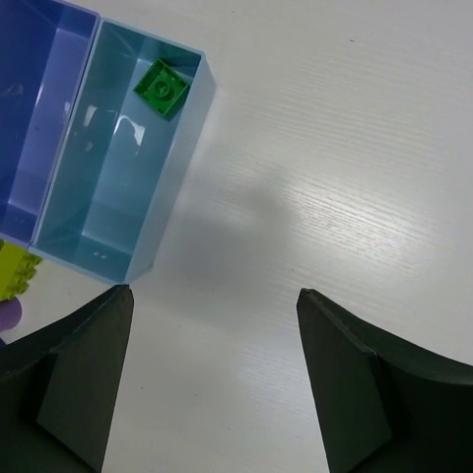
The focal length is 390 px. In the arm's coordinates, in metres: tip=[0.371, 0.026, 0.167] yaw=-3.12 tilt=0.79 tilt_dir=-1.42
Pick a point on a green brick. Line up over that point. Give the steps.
Green brick: at (163, 88)
Spot straight below the gripper: (241, 250)
Offset right in the image ≈ -0.061 m
Offset up in the image ≈ 0.131 m
Image right, in the arm's axes = (cos(yaw), sin(yaw)) = (cos(-3.12), sin(-3.12)) = (-1.000, -0.022)
Image up, in the arm's axes = (-sin(yaw), cos(yaw)) = (0.022, -1.000)
Move = offset right · image right + offset up · image up = -0.061 · (-1.000, -0.022) + 0.131 · (0.022, -1.000) = (0.064, -0.130) m
Target = tip + move = (0.371, 0.026) + (0.064, -0.130) = (0.435, -0.104) m
Distance to move = √(0.064² + (-0.130)²) = 0.145 m
Lined up before moving (within 0.02 m)? 0.145 ≥ 0.02, so no
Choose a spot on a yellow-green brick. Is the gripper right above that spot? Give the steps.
Yellow-green brick: at (13, 270)
Spot straight below the gripper: (241, 250)
Offset right in the image ≈ -0.189 m
Offset up in the image ≈ -0.016 m
Image right, in the arm's axes = (cos(yaw), sin(yaw)) = (cos(-3.12), sin(-3.12)) = (-1.000, -0.022)
Image up, in the arm's axes = (-sin(yaw), cos(yaw)) = (0.022, -1.000)
Move = offset right · image right + offset up · image up = -0.189 · (-1.000, -0.022) + (-0.016) · (0.022, -1.000) = (0.189, 0.020) m
Target = tip + move = (0.371, 0.026) + (0.189, 0.020) = (0.560, 0.046) m
Distance to move = √(0.189² + 0.020²) = 0.190 m
Lined up (within 0.02 m)? 0.190 ≥ 0.02, so no
